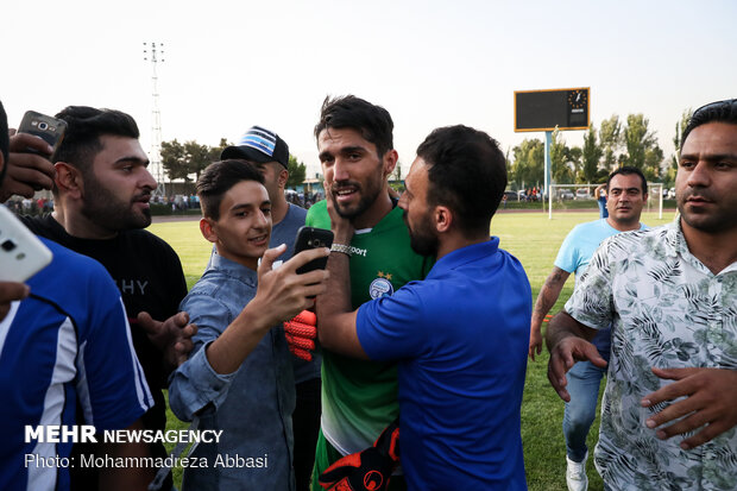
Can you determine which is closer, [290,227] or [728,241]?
[728,241]

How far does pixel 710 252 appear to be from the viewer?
6.15ft

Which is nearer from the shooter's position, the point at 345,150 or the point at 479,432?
the point at 479,432

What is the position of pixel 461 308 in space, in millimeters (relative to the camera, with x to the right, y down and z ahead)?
(341, 230, 1656)

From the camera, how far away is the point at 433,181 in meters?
1.85

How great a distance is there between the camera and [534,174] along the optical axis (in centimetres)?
6994

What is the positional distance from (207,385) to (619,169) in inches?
187

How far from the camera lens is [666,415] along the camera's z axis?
1521 mm

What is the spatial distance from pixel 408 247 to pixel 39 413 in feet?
5.03

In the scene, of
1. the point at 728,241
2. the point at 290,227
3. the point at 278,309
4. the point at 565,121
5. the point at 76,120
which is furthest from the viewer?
the point at 565,121

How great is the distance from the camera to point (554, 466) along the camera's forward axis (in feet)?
13.1

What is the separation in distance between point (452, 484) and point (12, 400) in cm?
146

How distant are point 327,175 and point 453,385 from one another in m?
1.19

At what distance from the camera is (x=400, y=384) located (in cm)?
188

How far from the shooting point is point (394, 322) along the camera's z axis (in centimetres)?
167

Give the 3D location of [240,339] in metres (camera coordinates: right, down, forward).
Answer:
(-0.44, 0.32, 1.56)

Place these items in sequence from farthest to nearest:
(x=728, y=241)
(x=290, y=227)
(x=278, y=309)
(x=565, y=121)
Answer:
(x=565, y=121) → (x=290, y=227) → (x=728, y=241) → (x=278, y=309)

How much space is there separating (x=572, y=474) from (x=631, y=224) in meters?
2.38

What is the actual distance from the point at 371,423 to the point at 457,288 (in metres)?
0.87

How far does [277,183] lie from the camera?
3.89m

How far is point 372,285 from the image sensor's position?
2156mm

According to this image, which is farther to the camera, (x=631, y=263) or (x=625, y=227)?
(x=625, y=227)

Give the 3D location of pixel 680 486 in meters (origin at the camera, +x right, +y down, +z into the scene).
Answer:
(1.25, 0.97, 1.82)
